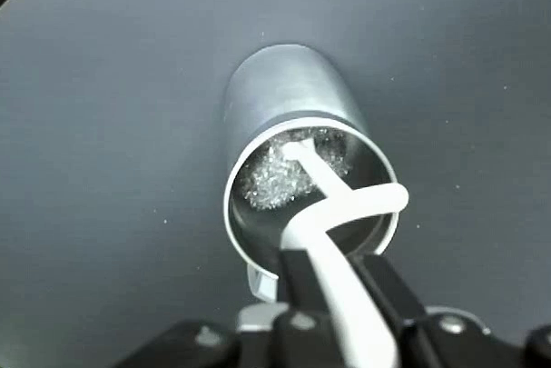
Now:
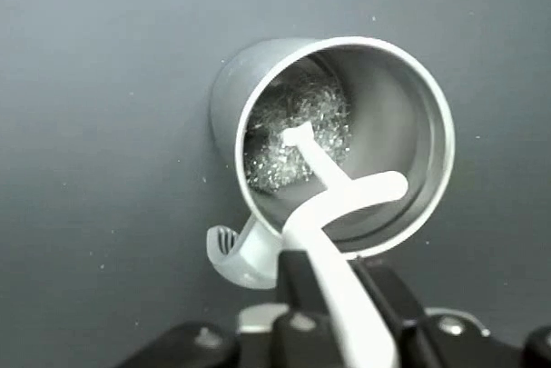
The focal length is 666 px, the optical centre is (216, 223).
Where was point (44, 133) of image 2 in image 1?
[106, 109]
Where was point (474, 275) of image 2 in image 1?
[499, 213]
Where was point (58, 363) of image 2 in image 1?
[133, 303]
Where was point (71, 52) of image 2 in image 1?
[124, 36]
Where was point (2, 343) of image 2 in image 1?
[84, 288]
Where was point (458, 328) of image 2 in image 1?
on the gripper
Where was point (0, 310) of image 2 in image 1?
[81, 261]
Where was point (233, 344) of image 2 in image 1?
on the gripper
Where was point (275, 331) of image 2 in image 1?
on the gripper
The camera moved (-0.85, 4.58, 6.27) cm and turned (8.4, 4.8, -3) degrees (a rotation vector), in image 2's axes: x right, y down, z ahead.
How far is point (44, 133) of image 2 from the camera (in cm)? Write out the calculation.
Match in image 1: (106, 109)
Lens distortion: small
With the camera's turn undone = (106, 109) rotated by (-8.4, -4.8, 3) degrees = (53, 200)
Disparity in y = 200 − 133 = 67 px
Pixels from centre = 200 − 223 = -23 px
Depth = (focal length × move down − pixels from centre × move ahead) ÷ disparity = (666 × 4.58 − (-23) × 6.27) ÷ 67 = (3050.28 − (-144.21)) ÷ 67 = 3194.49 ÷ 67 = 47.7 cm
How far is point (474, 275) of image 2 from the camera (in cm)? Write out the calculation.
Match in image 1: (499, 213)
Lens distortion: small
With the camera's turn undone = (499, 213) rotated by (-8.4, -4.8, 3) degrees = (435, 323)
Disparity in y = 323 − 275 = 48 px
Pixels from centre = 323 − 223 = 100 px
Depth = (focal length × move down − pixels from centre × move ahead) ÷ disparity = (666 × 4.58 − 100 × 6.27) ÷ 48 = (3050.28 − 627) ÷ 48 = 2423.28 ÷ 48 = 50.5 cm
